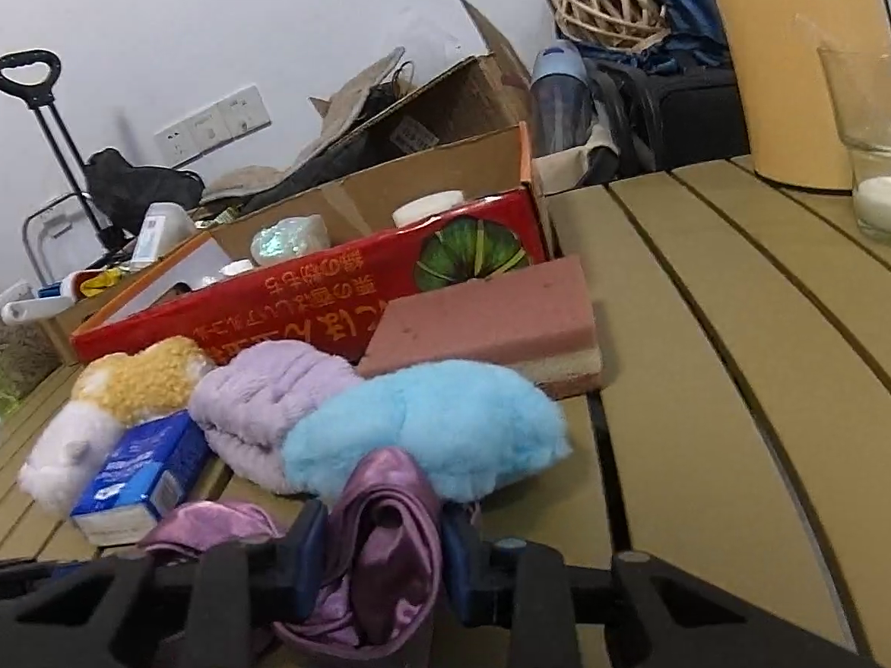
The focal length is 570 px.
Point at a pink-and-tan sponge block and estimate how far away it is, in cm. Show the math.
Position in the image: (526, 320)
Endpoints: (366, 377), (594, 320)
Size in the image = √((594 - 366)² + (377 - 320)²) = 235 px
Physical size ≈ 9.5 cm
Depth = focal length × physical size / size in the image = 570 × 9.5 / 235 = 23.0 cm
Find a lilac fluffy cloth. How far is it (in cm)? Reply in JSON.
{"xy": [248, 406], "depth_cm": 23.5}
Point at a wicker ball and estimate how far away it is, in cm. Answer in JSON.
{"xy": [602, 1], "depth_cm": 66.6}
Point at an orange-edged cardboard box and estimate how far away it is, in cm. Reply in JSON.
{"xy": [328, 299], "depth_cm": 30.1}
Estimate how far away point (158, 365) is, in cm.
30.2
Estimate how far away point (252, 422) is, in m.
0.23
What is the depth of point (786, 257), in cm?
24.3
